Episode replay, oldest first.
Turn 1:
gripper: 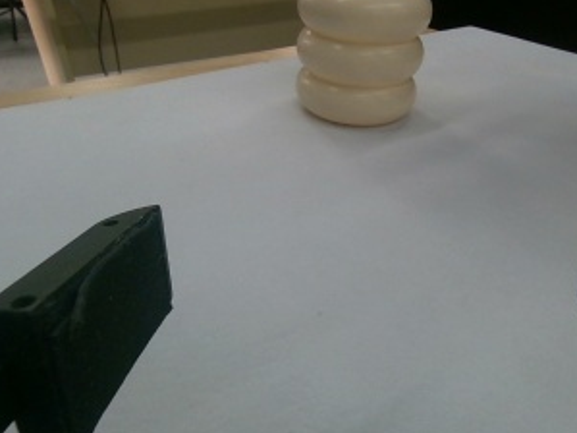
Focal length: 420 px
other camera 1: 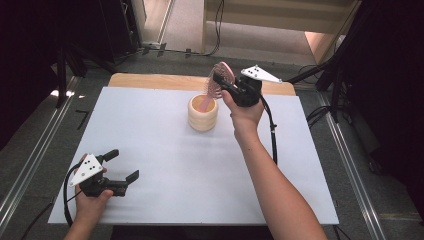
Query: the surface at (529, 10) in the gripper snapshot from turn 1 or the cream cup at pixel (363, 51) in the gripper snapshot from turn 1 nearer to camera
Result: Should be the cream cup at pixel (363, 51) in the gripper snapshot from turn 1.
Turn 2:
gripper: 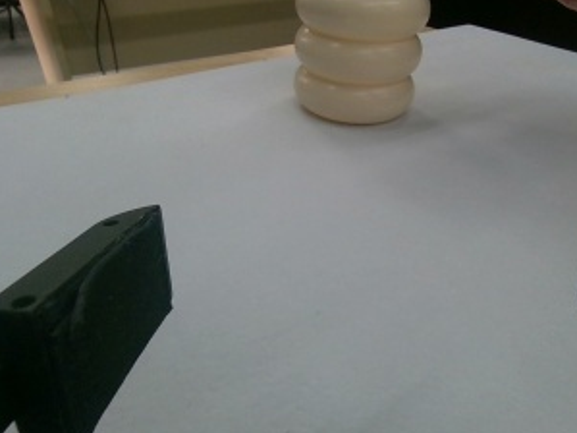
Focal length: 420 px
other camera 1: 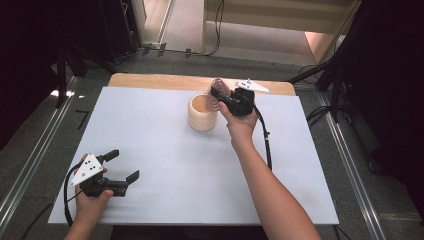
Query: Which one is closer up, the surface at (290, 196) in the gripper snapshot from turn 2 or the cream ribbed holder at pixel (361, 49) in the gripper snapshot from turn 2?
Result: The surface at (290, 196) in the gripper snapshot from turn 2 is nearer.
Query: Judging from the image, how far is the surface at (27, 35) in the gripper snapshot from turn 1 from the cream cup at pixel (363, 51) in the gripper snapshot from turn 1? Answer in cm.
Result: Straight line: 333.3 cm.
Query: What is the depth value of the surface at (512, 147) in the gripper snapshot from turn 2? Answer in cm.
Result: Its depth is about 30.9 cm.
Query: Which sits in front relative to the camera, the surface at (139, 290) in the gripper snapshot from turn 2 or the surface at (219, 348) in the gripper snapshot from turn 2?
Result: The surface at (139, 290) in the gripper snapshot from turn 2 is the nearer one.
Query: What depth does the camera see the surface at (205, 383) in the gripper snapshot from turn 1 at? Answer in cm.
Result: Its depth is about 15.8 cm.
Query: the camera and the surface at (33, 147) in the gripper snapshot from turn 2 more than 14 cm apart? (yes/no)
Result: Yes
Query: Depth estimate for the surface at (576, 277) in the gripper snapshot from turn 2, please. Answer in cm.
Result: Roughly 19.7 cm.
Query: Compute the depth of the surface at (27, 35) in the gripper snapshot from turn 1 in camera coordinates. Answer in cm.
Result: The depth is 291.9 cm.
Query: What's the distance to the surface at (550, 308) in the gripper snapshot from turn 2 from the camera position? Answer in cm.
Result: About 18.1 cm.
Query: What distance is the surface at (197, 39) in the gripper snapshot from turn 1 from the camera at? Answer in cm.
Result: Its depth is about 153.4 cm.
